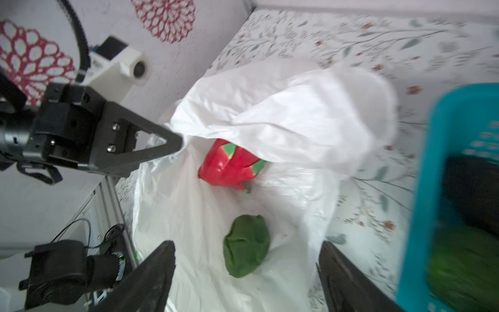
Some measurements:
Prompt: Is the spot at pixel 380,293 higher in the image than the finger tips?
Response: No.

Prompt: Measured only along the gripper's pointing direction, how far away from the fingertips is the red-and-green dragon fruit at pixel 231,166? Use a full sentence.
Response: Measured along the approach axis, the fingertips are short of the red-and-green dragon fruit at pixel 231,166 by 6.9 in.

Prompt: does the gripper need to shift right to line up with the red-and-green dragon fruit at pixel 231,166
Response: No.

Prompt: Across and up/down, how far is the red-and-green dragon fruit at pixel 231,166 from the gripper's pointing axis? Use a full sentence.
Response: The sideways and vertical offset from the gripper's axis to the red-and-green dragon fruit at pixel 231,166 is 0.9 in to the left and 2.2 in down.

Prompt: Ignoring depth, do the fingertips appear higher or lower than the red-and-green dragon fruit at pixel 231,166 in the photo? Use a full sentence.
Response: In the photo, the fingertips appear lower than the red-and-green dragon fruit at pixel 231,166.

